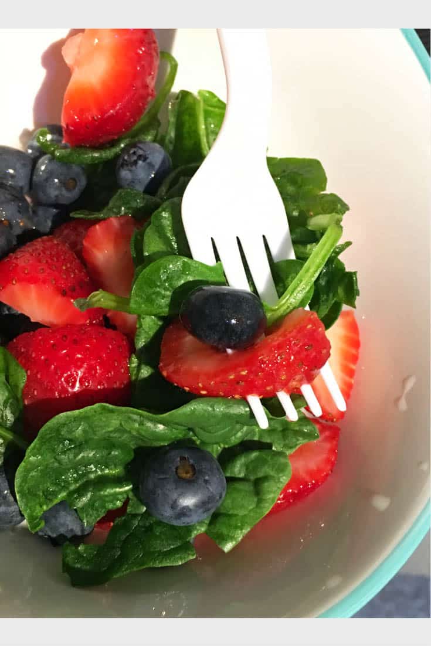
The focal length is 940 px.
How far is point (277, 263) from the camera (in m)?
0.184
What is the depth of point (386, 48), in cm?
19.4
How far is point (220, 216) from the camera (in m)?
0.182
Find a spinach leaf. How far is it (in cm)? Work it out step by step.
Location: (111, 444)
Edges: (15, 480), (305, 418)
Size in the image = √((305 − 15)² + (480 − 418)²) = 297 px
Physical size ≈ 5.6 cm
Depth = focal length × physical size ÷ size in the image = 940 × 5.6 ÷ 297 = 17.7 cm
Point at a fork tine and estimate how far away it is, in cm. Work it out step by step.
Location: (240, 284)
Edges: (227, 237), (261, 427)
Size in the image = √((261 − 227)² + (427 − 237)²) = 193 px
Physical size ≈ 3.7 cm
Depth = focal length × physical size ÷ size in the image = 940 × 3.7 ÷ 193 = 18.0 cm
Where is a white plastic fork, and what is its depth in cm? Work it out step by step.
Location: (246, 194)
Edges: (227, 29), (265, 426)
Size in the image = √((265 − 227)² + (426 − 29)²) = 399 px
Physical size ≈ 7.8 cm
Depth = focal length × physical size ÷ size in the image = 940 × 7.8 ÷ 399 = 18.4 cm
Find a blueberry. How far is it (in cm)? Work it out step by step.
Location: (223, 316)
Edges: (181, 308), (265, 325)
Size in the image = √((265 − 181)² + (325 − 308)²) = 86 px
Physical size ≈ 1.5 cm
Depth = focal length × physical size ÷ size in the image = 940 × 1.5 ÷ 86 = 16.4 cm
